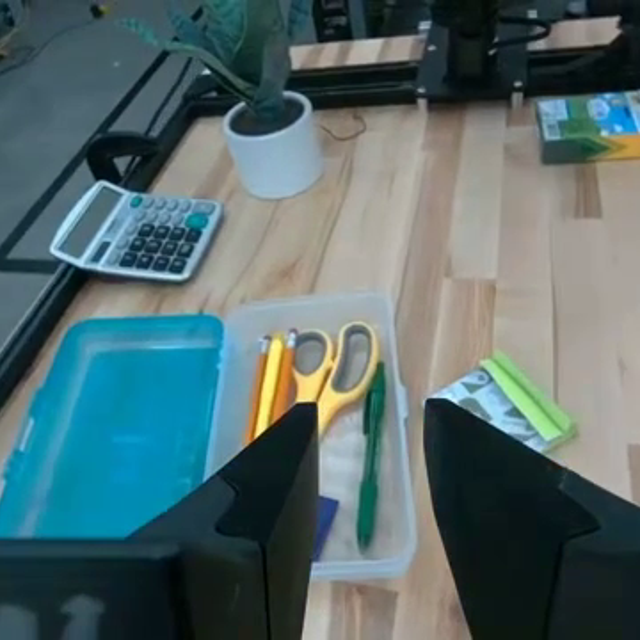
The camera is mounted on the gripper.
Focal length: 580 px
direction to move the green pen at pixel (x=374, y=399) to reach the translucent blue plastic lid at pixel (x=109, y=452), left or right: left
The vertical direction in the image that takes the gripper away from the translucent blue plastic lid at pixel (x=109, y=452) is up.
